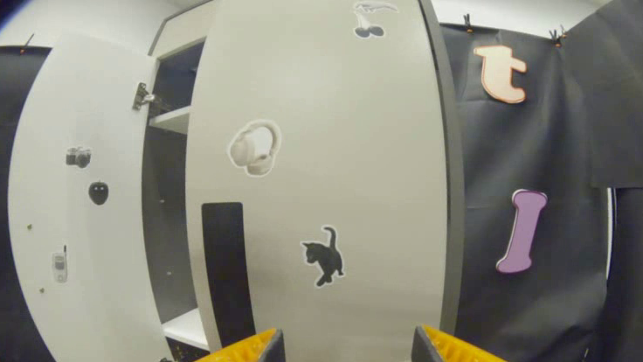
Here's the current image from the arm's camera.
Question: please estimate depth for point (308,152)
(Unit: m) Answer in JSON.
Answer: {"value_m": 0.285}

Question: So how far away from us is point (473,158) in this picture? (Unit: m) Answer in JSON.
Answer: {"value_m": 0.754}

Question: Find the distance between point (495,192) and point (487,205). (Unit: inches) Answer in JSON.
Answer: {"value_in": 2.0}

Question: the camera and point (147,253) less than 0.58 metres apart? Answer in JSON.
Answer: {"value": true}

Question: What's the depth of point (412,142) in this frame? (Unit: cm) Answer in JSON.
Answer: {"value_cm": 28.0}

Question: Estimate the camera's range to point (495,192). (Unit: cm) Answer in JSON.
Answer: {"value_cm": 72.4}

